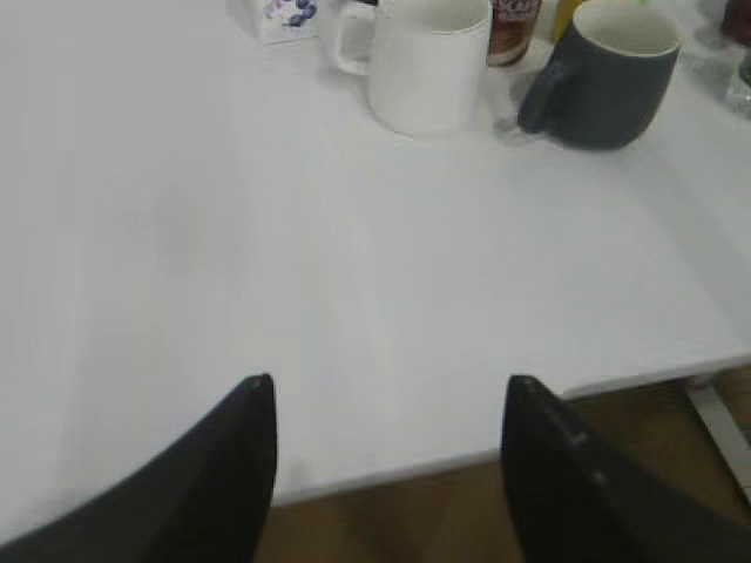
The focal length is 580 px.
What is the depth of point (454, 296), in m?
0.355
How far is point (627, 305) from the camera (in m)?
0.357
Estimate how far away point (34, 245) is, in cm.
36.5
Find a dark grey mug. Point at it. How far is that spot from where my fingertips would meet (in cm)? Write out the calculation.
Where the fingertips would meet: pixel (386, 413), depth ≈ 12.0 cm
Dark grey mug: pixel (595, 96), depth ≈ 41.3 cm
Forward = object depth - fingertip depth = 41.3 - 12.0 = 29.3 cm
Right of the fingertips ≈ 15.4 cm
Down from the fingertips ≈ -14.9 cm
Distance = sqrt(forward^2 + right^2 + down^2) = sqrt(29.3^2 + 15.4^2 + (-14.9)^2) = 36.3 cm
